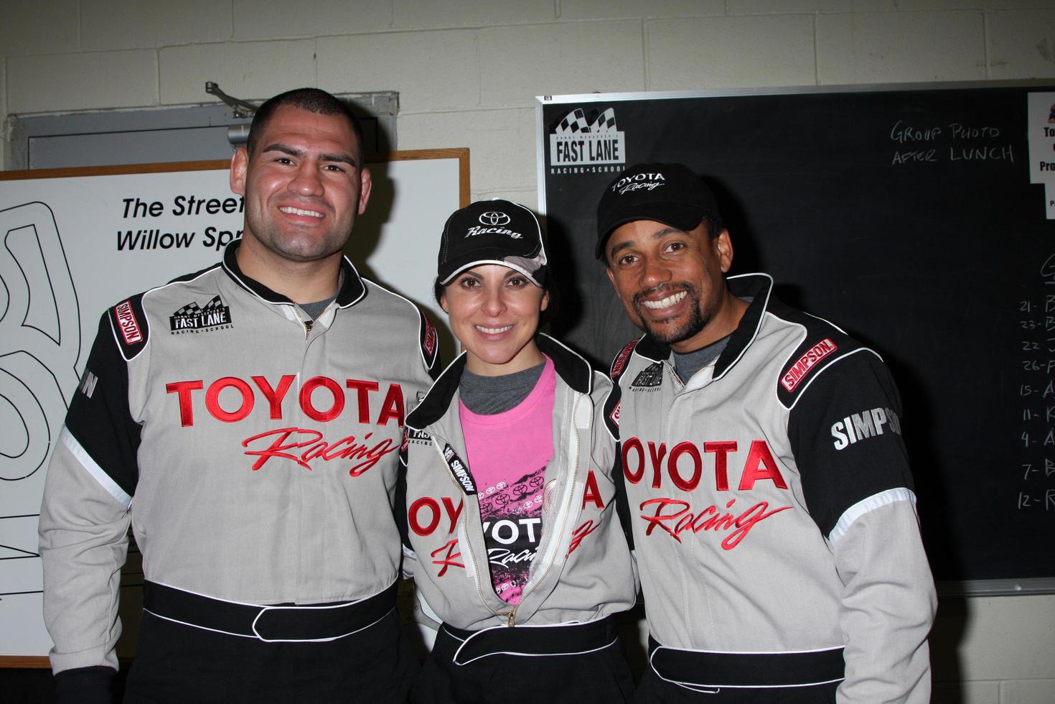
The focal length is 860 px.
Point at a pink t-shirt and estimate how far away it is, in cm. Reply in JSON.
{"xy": [512, 479], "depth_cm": 123.1}
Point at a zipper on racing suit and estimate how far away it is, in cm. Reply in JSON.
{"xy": [563, 523], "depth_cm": 119.9}
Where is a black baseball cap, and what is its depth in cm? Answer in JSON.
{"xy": [653, 200], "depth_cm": 120.1}
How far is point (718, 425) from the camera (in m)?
1.133
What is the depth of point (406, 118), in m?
1.822
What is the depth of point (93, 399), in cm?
122.6
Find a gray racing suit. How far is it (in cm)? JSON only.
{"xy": [230, 451], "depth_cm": 122.1}
